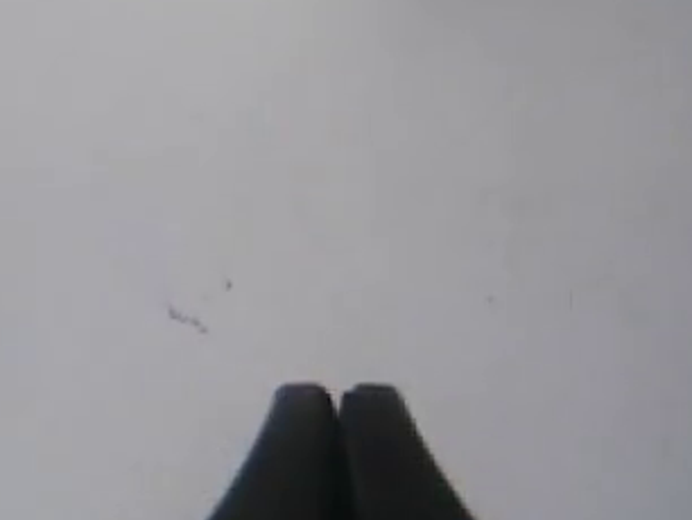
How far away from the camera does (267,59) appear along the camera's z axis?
0.380m

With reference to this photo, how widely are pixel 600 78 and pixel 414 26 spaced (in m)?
0.066

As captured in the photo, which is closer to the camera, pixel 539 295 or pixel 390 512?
pixel 390 512

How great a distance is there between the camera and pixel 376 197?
0.351 m

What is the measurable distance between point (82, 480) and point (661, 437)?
15.8cm

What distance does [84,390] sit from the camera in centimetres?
32.6

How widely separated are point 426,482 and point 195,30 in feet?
1.035

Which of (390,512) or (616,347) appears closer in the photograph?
(390,512)

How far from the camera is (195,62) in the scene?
0.382 m

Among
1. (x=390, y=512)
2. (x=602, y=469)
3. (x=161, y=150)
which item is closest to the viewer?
(x=390, y=512)

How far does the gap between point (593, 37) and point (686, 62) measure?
0.102 ft

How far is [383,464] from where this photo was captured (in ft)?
0.324

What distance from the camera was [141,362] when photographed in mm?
329

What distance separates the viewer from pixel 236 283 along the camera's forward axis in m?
0.339

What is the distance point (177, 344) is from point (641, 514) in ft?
0.448

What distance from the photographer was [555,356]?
12.66 inches

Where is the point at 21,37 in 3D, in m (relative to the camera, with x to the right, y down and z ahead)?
(-0.117, -0.080, 0.394)

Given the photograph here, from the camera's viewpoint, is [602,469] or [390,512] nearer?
[390,512]

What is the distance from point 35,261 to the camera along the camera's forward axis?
34.8 centimetres

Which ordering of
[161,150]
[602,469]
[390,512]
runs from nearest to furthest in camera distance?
[390,512]
[602,469]
[161,150]

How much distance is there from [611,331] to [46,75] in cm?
20.9

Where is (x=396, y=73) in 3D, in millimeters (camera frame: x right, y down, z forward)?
(17, -63, 374)

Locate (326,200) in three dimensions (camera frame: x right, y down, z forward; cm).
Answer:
(-0.6, -1.9, 35.1)
